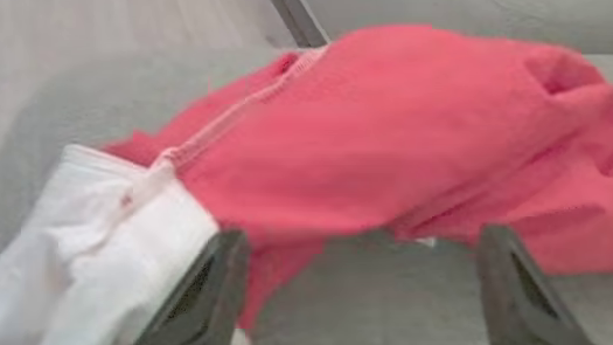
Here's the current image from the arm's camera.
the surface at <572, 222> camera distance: 0.221 meters
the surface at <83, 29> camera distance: 1.019 meters
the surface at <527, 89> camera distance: 0.215 meters
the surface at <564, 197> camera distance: 0.219 meters
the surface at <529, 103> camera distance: 0.213 meters
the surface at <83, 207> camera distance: 0.185 meters
